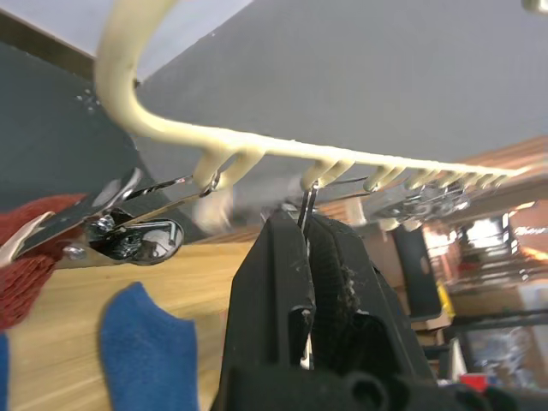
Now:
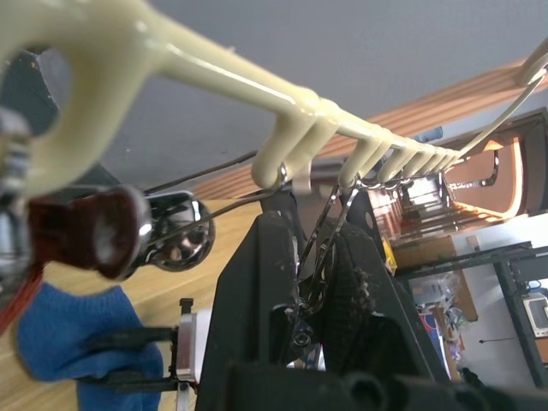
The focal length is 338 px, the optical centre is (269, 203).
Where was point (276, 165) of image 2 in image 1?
moved
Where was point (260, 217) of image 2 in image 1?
on the gripper
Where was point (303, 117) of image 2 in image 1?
moved
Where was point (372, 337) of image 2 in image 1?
on the gripper
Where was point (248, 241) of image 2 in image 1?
on the gripper
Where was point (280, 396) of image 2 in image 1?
on the gripper
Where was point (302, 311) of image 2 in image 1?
on the gripper
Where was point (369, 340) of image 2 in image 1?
on the gripper
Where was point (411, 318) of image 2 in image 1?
on the gripper
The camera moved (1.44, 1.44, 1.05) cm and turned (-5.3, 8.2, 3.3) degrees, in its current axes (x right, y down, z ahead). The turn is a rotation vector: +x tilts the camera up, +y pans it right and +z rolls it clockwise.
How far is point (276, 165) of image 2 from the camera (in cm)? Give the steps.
In image 1: it moved, so can't triangulate
Estimated depth ≈ 8.7 cm
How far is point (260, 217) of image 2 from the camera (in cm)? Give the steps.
In image 1: it moves with the camera, so can't triangulate
Estimated depth ≈ 8.4 cm
